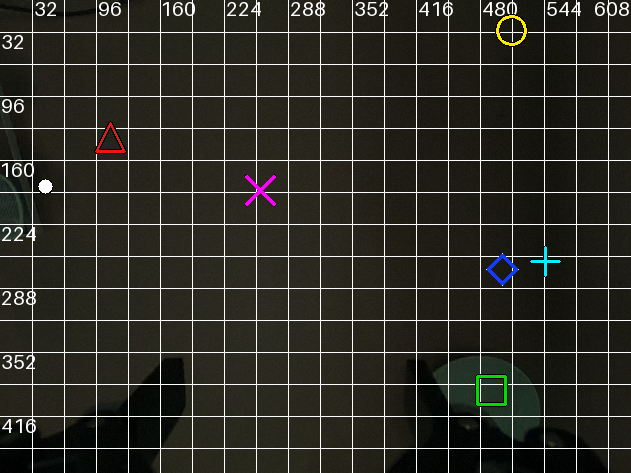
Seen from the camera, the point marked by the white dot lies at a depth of 59.1 cm.
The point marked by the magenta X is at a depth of 58.3 cm.
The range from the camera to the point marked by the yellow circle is 53.8 cm.
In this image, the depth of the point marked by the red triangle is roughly 57.8 cm.
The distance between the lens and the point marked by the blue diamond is 58.8 cm.
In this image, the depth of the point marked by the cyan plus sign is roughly 58.4 cm.
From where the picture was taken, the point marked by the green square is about 61.1 cm away.
